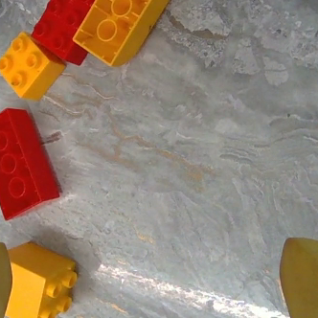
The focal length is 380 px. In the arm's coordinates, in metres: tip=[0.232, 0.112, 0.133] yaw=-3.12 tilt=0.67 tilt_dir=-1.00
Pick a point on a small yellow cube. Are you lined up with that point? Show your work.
Small yellow cube: pixel (40, 285)
Going straight down, the gripper lands at: (230, 204)
Error right in the image ≈ -0.101 m
Error up in the image ≈ -0.044 m
Image right, in the arm's axes = (cos(yaw), sin(yaw)) = (cos(-3.12), sin(-3.12)) = (-1.000, -0.022)
Image up, in the arm's axes = (-sin(yaw), cos(yaw)) = (0.022, -1.000)
Move = error right × image right + error up × image up = -0.101 × (-1.000, -0.022) + (-0.044) × (0.022, -1.000) = (0.100, 0.046) m
Target = tip + move = (0.232, 0.112) + (0.100, 0.046) = (0.332, 0.158) m
Distance to move = √(0.100² + 0.046²) = 0.110 m
Lined up (within 0.02 m)? 0.110 ≥ 0.02, so no
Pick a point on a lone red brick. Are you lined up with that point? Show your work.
Lone red brick: pixel (16, 163)
Going straight down, the gripper lands at: (230, 204)
Error right in the image ≈ -0.126 m
Error up in the image ≈ 0.025 m
Image right, in the arm's axes = (cos(yaw), sin(yaw)) = (cos(-3.12), sin(-3.12)) = (-1.000, -0.022)
Image up, in the arm's axes = (-sin(yaw), cos(yaw)) = (0.022, -1.000)
Move = error right × image right + error up × image up = -0.126 × (-1.000, -0.022) + 0.025 × (0.022, -1.000) = (0.127, -0.022) m
Target = tip + move = (0.232, 0.112) + (0.127, -0.022) = (0.359, 0.090) m
Distance to move = √(0.127² + (-0.022)²) = 0.129 m
Lined up (within 0.02 m)? 0.129 ≥ 0.02, so no
